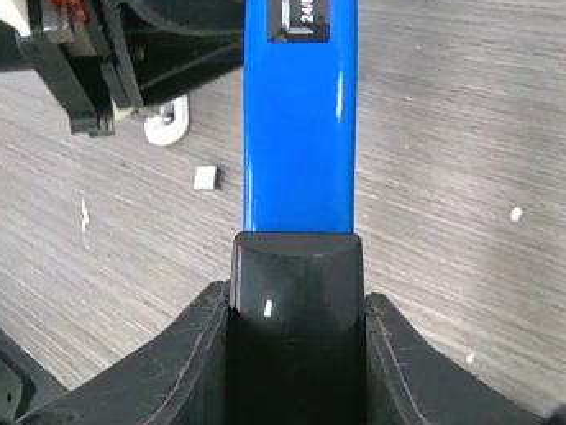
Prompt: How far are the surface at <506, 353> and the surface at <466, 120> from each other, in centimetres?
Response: It's about 10.2 cm.

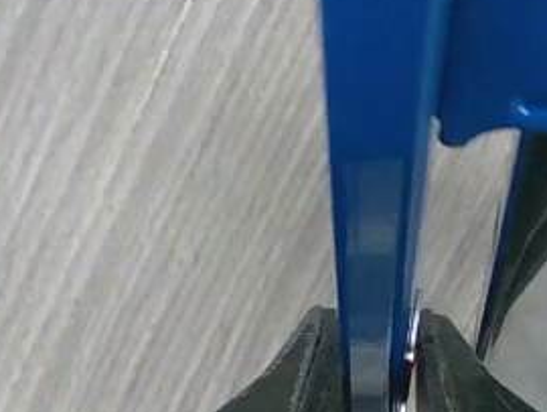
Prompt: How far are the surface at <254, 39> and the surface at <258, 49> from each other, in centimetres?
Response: It's about 0.3 cm.

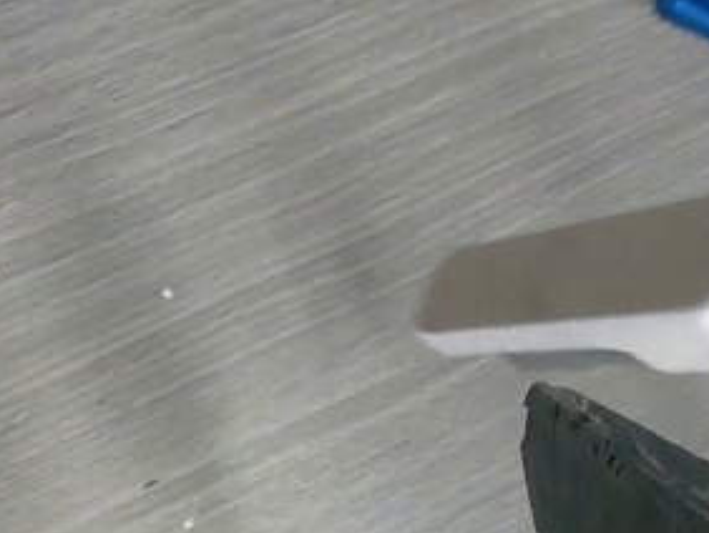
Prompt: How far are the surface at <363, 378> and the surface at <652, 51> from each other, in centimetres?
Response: It's about 15.9 cm.

